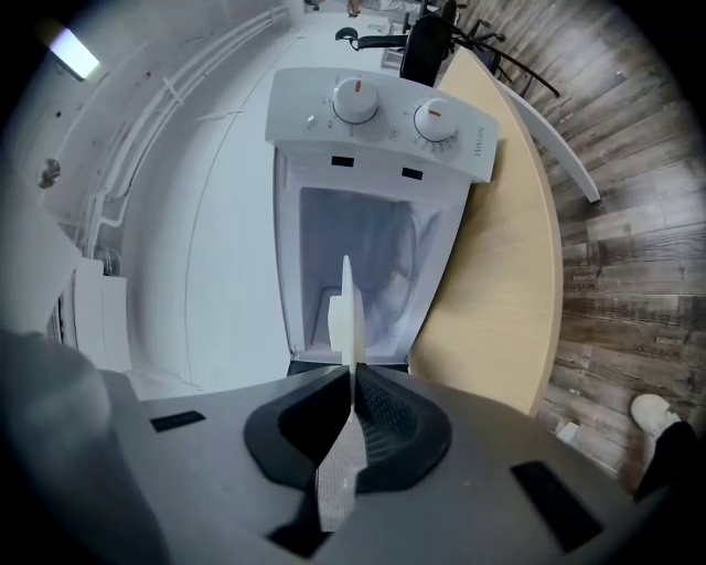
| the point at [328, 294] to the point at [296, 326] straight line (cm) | 24 |
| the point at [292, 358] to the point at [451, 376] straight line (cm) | 27 |
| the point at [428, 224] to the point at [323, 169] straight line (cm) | 16 |
